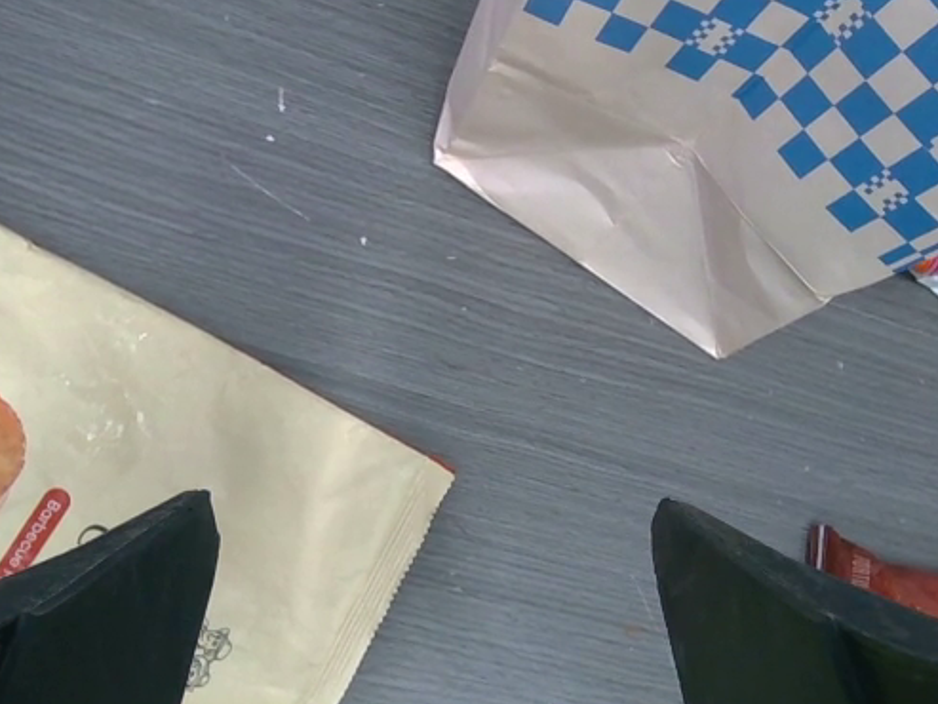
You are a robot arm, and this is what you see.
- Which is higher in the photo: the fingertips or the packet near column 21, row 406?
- The packet near column 21, row 406
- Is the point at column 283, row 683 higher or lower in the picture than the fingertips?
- Lower
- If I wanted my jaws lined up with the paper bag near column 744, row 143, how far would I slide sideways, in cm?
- Right by 9.7 centimeters
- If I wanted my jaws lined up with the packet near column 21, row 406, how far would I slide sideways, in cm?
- Left by 13.8 centimeters
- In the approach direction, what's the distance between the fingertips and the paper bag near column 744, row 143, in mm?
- 135 millimeters
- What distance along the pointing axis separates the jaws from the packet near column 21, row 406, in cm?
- 7.9 centimeters
